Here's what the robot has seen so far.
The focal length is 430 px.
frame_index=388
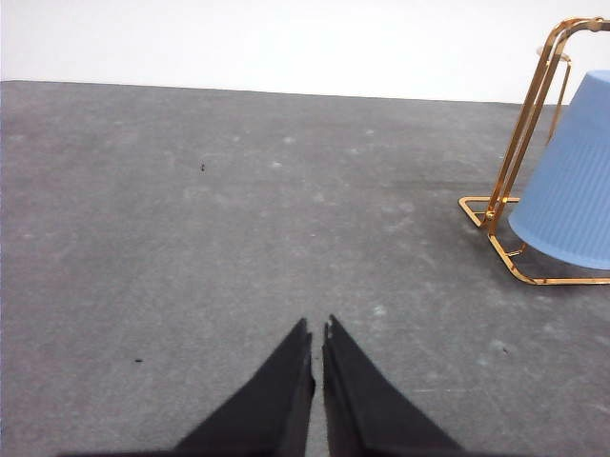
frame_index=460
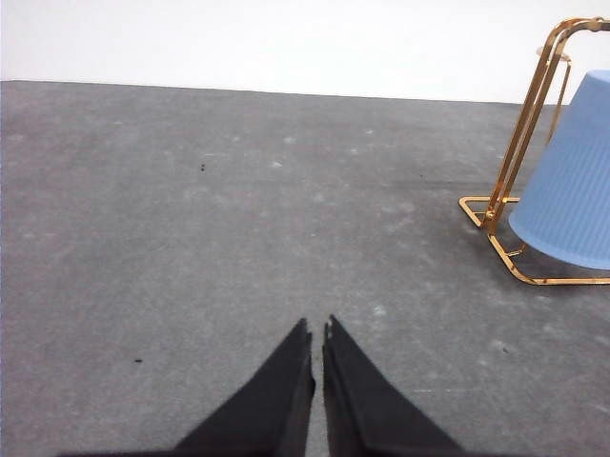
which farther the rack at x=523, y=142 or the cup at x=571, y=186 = rack
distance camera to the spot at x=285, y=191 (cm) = 42.4
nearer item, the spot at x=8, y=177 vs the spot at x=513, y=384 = spot at x=513, y=384
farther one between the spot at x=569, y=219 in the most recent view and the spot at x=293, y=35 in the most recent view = spot at x=293, y=35 in the most recent view
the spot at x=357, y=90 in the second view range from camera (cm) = 69.9
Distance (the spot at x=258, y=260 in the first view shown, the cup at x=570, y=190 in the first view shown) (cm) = 21.7
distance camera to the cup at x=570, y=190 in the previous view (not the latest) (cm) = 27.3
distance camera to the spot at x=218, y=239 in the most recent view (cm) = 34.8
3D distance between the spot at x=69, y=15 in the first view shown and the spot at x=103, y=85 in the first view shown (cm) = 10.1
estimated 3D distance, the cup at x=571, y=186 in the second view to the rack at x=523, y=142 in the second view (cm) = 7.0
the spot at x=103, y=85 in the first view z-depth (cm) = 65.7
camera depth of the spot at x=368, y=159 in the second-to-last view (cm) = 50.2
